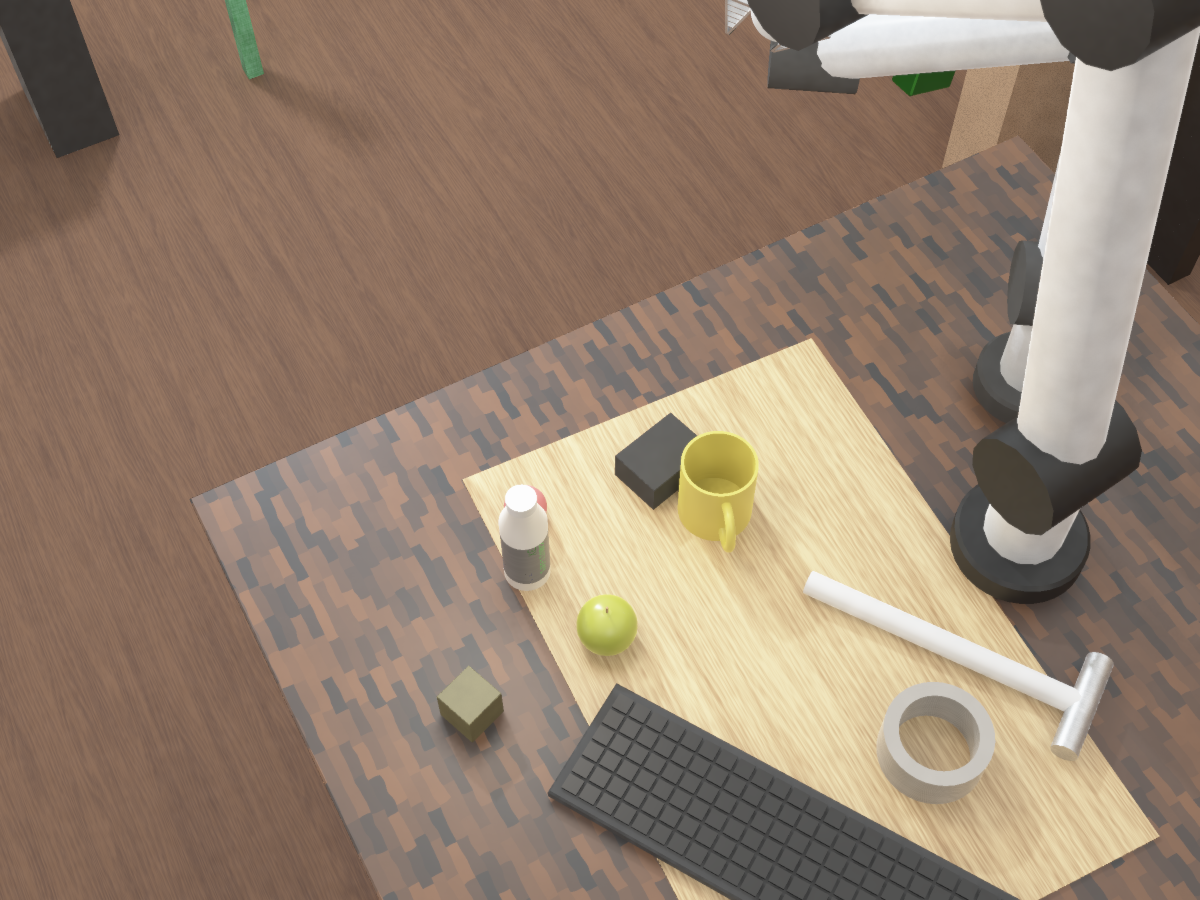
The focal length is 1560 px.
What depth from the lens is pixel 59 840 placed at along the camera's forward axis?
220.6 cm

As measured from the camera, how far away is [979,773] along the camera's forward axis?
4.737 ft

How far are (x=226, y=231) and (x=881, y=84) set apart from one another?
50.17 inches

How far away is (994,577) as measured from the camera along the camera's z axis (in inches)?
61.84

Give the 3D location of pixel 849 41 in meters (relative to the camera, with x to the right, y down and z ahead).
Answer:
(0.254, -0.416, 1.588)

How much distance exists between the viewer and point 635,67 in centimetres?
304.3

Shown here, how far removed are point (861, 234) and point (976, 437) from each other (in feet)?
1.009

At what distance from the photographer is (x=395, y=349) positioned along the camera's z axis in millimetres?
2673

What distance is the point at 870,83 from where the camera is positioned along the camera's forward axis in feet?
9.898

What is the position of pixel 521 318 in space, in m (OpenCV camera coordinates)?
(-0.136, -0.229, 2.709)

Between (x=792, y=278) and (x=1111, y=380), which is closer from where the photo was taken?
(x=1111, y=380)

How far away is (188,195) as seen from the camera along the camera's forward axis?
2.866 meters

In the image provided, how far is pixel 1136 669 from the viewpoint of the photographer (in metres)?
1.556

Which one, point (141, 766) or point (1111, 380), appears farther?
point (141, 766)

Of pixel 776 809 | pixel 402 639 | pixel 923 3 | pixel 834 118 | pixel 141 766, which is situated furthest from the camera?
pixel 834 118

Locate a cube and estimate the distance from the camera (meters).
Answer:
[470,704], 1.490 meters

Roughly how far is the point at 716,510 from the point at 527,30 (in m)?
1.783

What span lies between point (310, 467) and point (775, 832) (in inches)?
24.86
